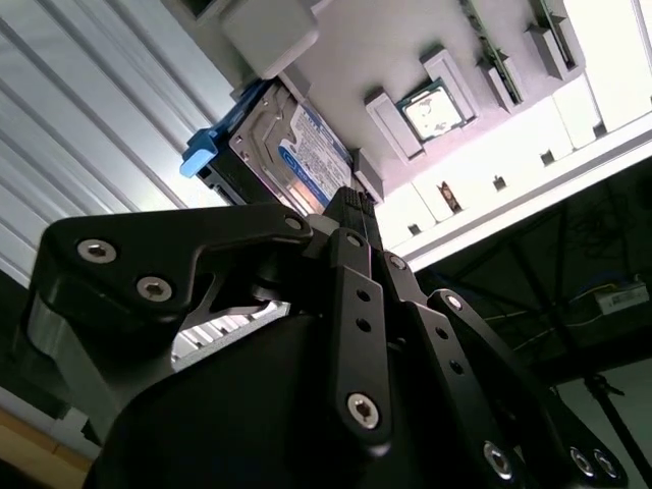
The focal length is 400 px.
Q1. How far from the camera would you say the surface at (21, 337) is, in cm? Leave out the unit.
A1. 7.8

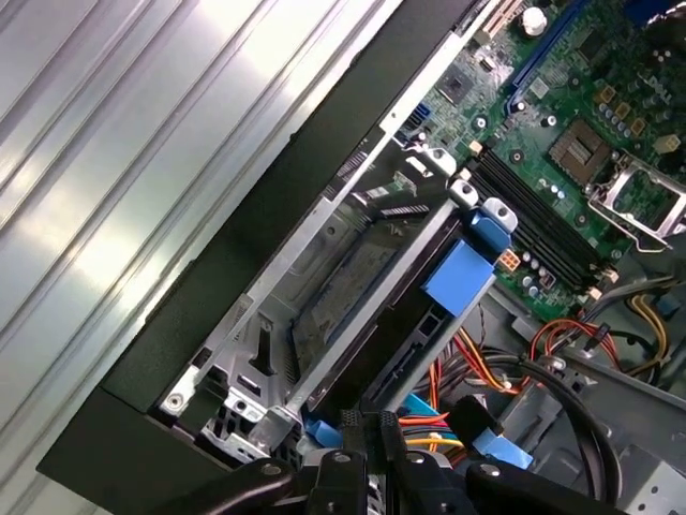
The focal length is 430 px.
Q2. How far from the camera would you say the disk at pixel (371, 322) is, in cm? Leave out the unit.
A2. 17.3

